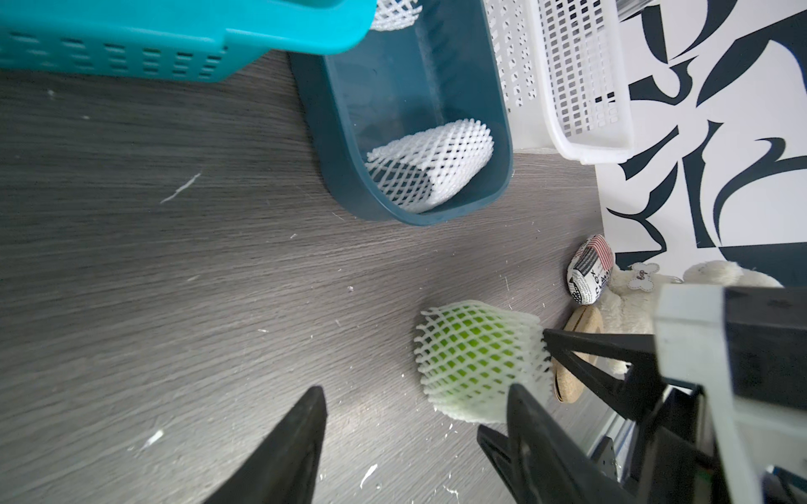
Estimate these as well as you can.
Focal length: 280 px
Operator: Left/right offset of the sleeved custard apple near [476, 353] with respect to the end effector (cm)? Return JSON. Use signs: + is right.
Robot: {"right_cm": 4.9}
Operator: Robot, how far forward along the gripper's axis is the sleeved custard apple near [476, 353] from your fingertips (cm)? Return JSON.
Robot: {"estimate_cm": 9.0}
